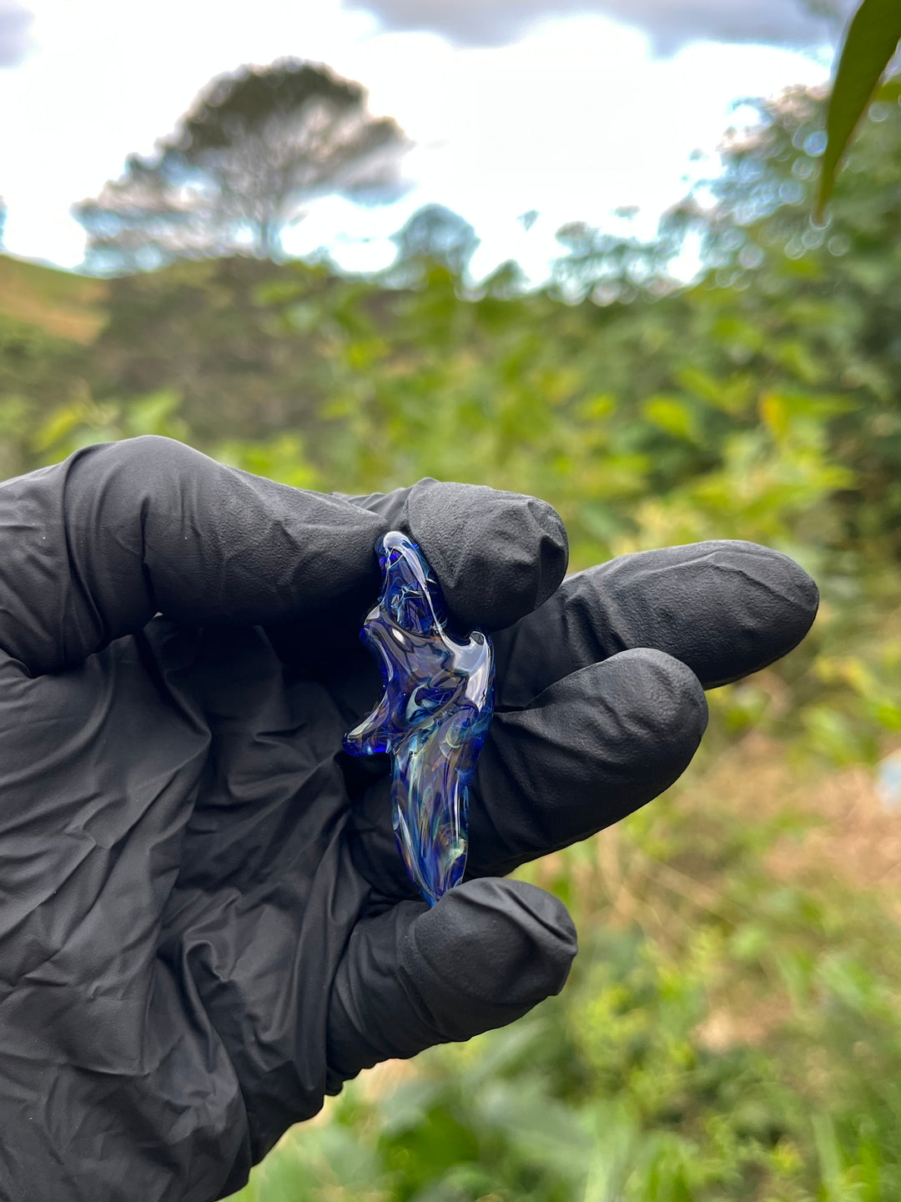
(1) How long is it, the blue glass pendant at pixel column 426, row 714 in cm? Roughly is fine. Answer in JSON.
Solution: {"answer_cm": 5}
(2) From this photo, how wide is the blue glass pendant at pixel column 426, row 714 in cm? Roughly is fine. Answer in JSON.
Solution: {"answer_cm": 2}
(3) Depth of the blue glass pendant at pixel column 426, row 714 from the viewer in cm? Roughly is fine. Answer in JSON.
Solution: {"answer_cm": 16}
